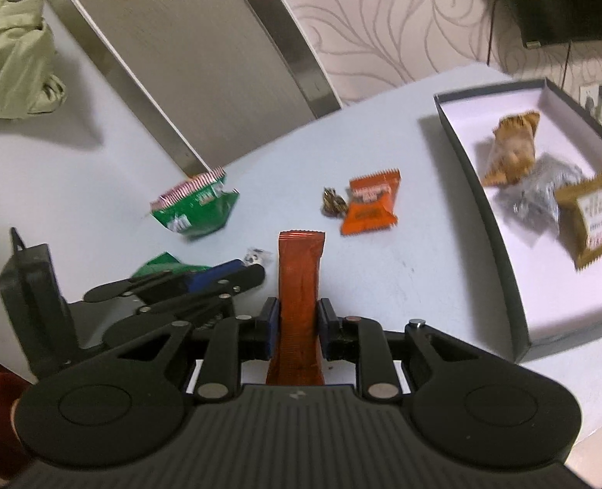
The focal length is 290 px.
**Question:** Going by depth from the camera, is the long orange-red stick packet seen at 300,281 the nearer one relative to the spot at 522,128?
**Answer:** Yes

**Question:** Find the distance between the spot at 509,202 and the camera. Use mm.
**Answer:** 191 millimeters

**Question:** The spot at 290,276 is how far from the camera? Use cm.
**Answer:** 15.0 centimeters

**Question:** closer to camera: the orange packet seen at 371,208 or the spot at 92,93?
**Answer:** The orange packet seen at 371,208

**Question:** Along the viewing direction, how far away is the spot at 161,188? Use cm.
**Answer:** 71.9 centimeters

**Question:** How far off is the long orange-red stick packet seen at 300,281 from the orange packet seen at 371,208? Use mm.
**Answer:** 133 millimeters

